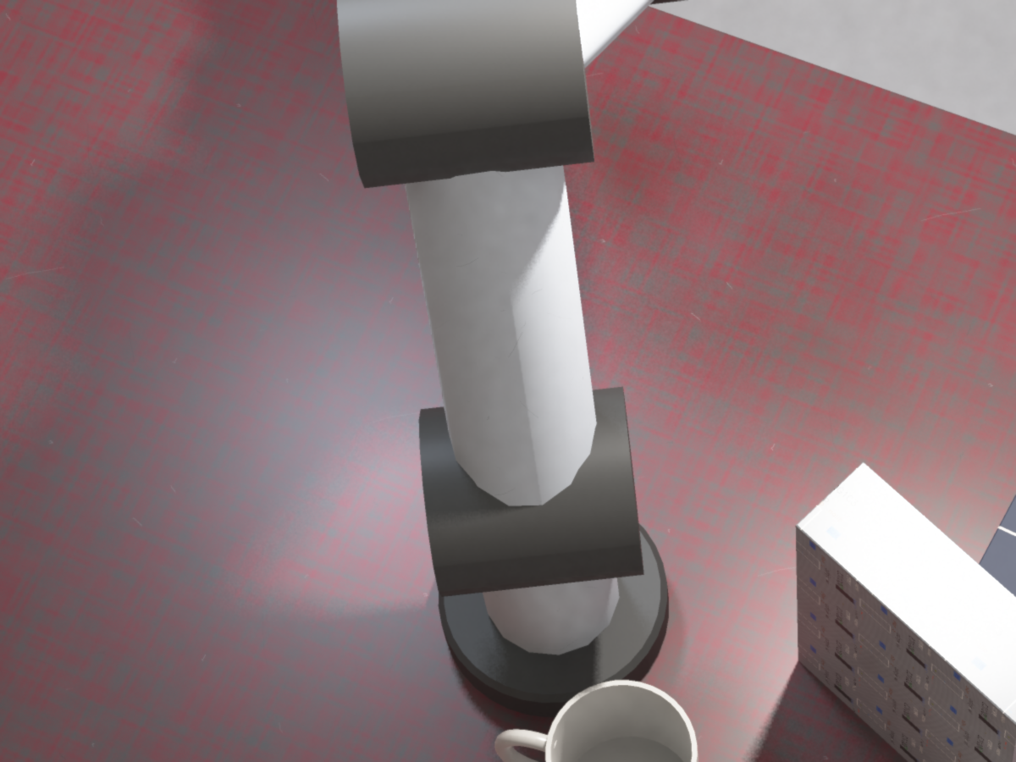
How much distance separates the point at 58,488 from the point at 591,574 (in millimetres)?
433

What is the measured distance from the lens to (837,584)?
6.208 feet

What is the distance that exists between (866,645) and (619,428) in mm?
200

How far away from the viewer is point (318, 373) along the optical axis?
218.7cm

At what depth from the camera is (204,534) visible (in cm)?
214.4

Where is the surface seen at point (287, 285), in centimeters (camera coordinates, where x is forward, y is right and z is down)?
(221.7, -14.7, -6.4)

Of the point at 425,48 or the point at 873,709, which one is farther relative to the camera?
the point at 873,709

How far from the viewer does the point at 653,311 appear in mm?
2185

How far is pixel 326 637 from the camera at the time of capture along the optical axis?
210.7 cm

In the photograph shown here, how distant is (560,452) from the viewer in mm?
1851

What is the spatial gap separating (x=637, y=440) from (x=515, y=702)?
0.661ft

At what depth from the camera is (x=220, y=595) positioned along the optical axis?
2125 millimetres

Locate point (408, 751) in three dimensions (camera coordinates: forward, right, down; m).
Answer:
(2.070, -0.062, 0.231)

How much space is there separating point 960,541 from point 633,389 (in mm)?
235

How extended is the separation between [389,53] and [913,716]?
0.57 meters

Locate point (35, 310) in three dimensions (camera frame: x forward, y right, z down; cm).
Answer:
(222.5, -31.7, -4.7)

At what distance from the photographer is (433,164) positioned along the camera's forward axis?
1.67 meters

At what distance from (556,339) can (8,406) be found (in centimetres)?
54.0

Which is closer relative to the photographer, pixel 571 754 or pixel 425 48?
pixel 425 48

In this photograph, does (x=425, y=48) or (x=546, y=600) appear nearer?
(x=425, y=48)

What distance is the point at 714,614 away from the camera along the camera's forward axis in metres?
2.09
